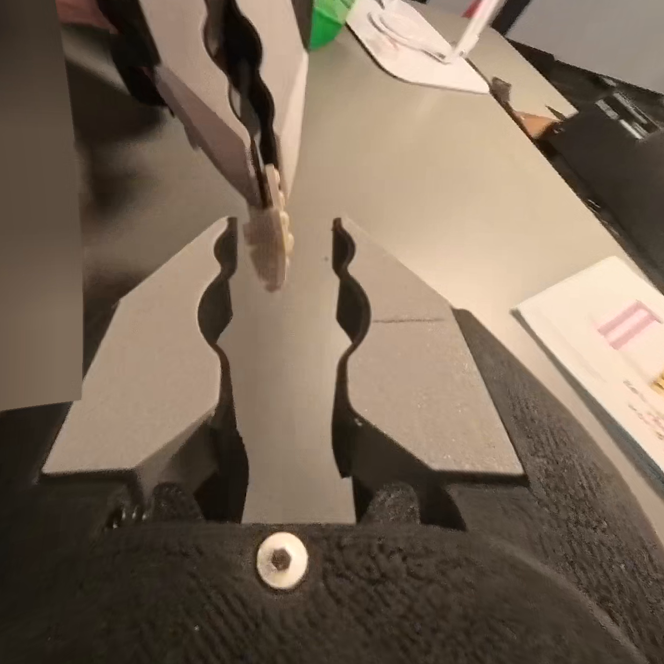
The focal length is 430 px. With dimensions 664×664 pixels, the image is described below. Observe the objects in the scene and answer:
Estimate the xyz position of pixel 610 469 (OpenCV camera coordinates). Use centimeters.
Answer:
(4.0, 1.9, 7.3)

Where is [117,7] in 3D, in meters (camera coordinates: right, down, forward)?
(-0.080, -0.120, 0.134)

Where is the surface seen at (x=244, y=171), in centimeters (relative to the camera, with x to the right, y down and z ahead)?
(-3.4, -6.1, 15.3)

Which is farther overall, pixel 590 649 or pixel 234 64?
pixel 234 64

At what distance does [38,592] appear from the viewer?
1.96 inches

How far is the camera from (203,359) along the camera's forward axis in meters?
0.082

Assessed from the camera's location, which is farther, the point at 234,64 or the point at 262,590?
the point at 234,64

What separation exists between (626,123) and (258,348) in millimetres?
551

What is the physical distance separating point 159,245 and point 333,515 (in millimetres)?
145

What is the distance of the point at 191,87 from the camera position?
14.3 centimetres

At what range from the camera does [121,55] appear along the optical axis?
0.536 ft

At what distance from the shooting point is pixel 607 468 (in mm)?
73

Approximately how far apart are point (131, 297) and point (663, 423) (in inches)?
12.45

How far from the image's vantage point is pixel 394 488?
6.6 cm

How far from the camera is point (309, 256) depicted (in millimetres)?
247

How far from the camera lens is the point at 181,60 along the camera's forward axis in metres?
0.142

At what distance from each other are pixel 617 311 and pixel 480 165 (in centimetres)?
16.3

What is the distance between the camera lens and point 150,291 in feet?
0.314

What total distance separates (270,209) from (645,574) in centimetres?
13.1

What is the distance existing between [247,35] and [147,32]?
40 mm
